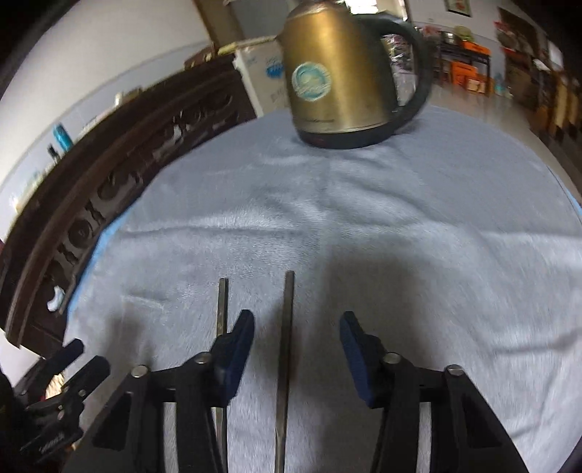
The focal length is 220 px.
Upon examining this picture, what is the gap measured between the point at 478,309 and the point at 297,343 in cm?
13.7

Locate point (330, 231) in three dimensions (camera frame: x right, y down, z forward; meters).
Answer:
(0.031, -0.022, 0.194)

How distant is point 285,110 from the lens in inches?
16.69

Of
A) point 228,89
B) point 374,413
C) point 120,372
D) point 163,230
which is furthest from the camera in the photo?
point 228,89

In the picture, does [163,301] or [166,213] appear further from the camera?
[166,213]

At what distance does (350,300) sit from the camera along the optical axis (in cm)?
15.4

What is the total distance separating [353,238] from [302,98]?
0.653ft

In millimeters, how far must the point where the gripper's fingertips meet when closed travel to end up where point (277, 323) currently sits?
35

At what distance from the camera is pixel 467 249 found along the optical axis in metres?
0.147

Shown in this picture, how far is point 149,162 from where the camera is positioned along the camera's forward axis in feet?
1.329

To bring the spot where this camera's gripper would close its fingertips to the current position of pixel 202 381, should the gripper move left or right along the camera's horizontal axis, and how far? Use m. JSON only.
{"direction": "left", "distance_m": 0.034}

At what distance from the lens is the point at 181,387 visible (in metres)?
0.060

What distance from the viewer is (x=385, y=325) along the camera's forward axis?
0.451 feet

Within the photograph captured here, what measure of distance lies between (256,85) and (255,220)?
1.586 meters

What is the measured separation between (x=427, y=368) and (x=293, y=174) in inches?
9.44

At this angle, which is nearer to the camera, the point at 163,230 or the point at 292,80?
the point at 292,80

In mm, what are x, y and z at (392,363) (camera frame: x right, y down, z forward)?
(37, 41, 73)

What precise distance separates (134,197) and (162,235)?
0.775 ft

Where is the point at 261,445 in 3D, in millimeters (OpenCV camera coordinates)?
(-22, 125, 108)

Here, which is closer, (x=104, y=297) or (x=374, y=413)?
(x=374, y=413)

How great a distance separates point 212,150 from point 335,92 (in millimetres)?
275

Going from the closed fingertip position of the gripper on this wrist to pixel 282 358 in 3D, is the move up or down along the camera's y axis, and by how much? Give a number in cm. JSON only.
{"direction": "down", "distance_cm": 3.4}

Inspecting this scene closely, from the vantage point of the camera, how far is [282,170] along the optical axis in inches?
10.60

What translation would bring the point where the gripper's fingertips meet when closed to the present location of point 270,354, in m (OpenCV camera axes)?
(-0.018, 0.032, 0.018)

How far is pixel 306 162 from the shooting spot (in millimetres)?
266

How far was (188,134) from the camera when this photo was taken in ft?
1.613

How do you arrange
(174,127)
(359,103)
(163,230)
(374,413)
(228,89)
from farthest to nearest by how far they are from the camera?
(228,89) → (174,127) → (163,230) → (359,103) → (374,413)
